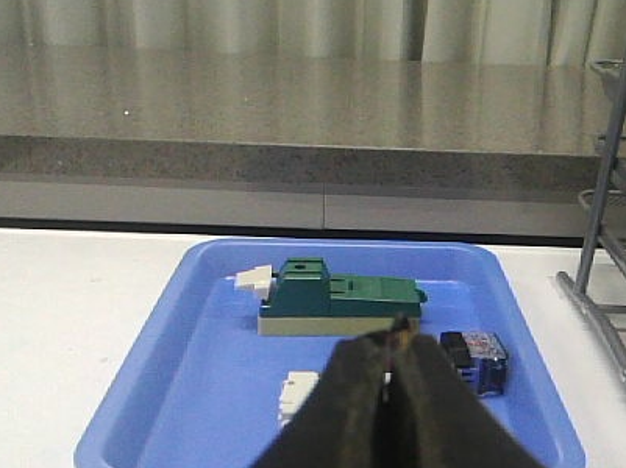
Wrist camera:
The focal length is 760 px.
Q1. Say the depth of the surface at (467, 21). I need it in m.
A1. About 1.272 metres from the camera.

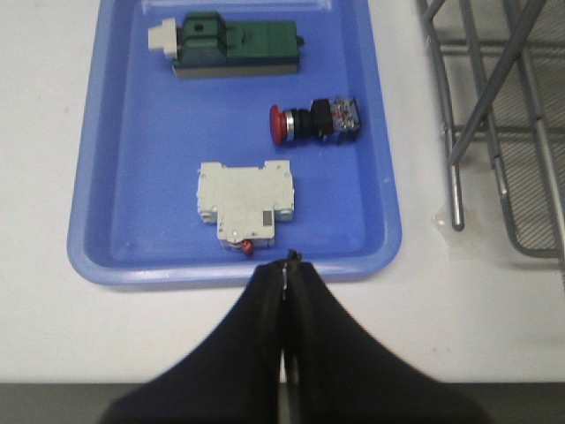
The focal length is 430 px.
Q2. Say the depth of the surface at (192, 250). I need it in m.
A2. About 0.365 metres from the camera.

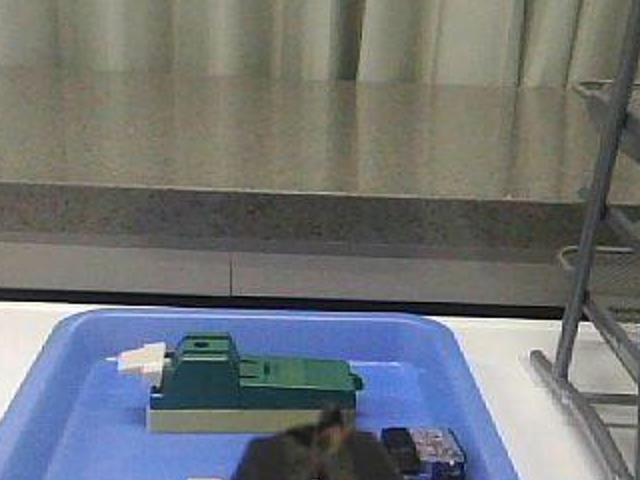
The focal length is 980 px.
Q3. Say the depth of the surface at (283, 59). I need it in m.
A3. About 1.324 metres from the camera.

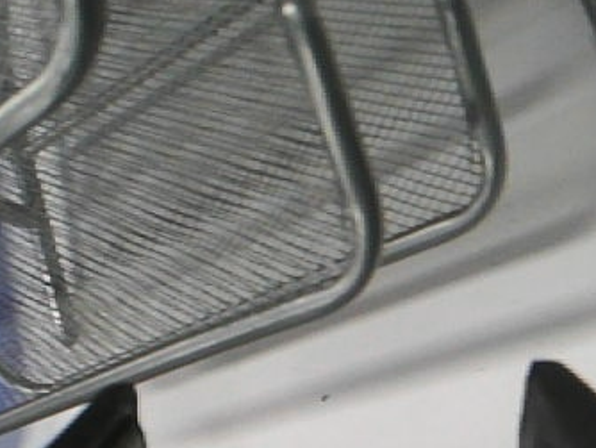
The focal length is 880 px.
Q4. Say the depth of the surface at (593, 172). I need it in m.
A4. About 0.247 metres from the camera.

